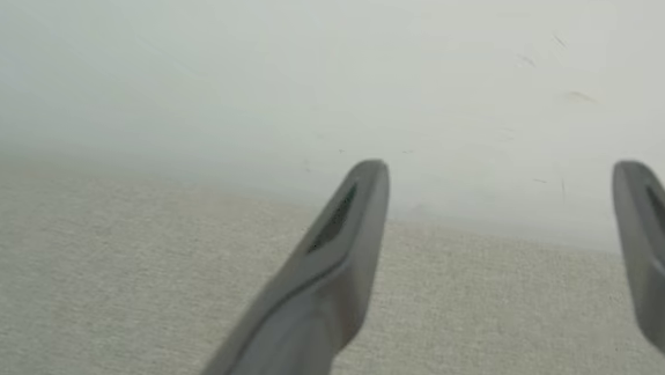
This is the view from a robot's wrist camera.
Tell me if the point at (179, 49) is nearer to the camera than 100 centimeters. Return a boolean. true
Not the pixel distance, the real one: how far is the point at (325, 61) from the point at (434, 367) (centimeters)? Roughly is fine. about 33 centimeters
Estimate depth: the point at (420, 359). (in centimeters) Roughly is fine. about 33 centimeters
